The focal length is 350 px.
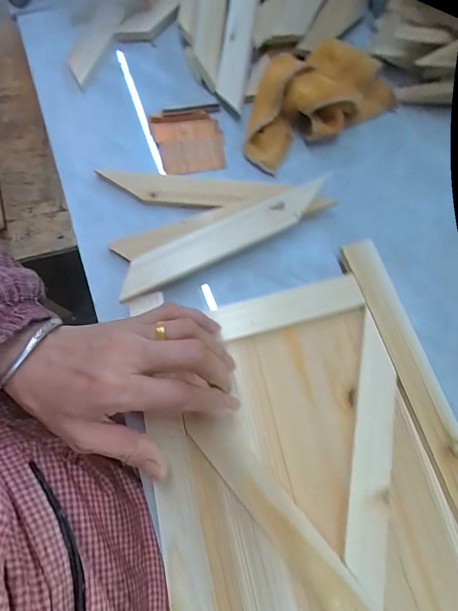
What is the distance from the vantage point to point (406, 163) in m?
0.347

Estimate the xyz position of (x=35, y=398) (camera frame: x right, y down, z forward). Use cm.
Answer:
(-11.5, 5.6, 20.8)

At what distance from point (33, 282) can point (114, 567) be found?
212 millimetres

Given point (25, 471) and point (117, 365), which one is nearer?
point (117, 365)

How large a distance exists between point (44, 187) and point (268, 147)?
443 mm

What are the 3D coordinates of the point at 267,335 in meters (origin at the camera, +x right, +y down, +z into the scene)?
(0.030, 0.024, 0.274)

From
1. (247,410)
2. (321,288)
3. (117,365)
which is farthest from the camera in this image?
(321,288)

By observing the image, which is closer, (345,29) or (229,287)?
(229,287)

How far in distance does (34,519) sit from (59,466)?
0.044 metres

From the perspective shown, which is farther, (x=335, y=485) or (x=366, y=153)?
(x=366, y=153)

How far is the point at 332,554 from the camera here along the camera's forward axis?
23.4cm

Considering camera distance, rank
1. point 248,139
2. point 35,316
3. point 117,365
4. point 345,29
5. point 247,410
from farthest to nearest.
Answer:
point 345,29 > point 248,139 > point 247,410 > point 35,316 > point 117,365

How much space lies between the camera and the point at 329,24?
1.186 ft

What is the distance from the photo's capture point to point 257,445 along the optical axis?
0.817 ft

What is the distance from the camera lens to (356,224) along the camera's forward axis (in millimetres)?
315

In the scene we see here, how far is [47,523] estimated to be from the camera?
21.5 cm

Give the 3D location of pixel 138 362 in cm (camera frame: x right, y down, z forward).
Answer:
(-5.4, 3.4, 20.7)

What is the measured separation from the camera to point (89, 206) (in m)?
0.321

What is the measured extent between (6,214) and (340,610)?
66.2cm

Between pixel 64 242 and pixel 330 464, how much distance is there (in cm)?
51.4

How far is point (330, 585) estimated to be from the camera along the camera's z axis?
0.230 m

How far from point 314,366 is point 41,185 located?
0.563 meters

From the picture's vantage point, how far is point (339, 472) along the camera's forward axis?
0.820 ft
